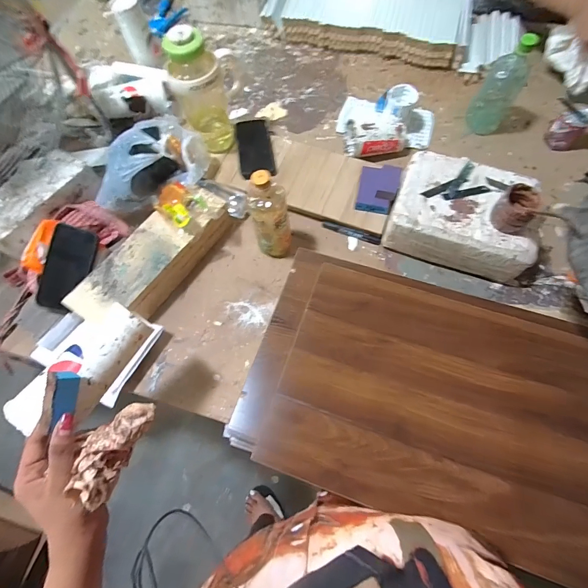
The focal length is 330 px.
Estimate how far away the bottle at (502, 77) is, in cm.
73.3
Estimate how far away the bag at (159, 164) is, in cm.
69.0
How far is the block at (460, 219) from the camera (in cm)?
66.0
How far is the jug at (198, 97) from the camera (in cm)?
69.6
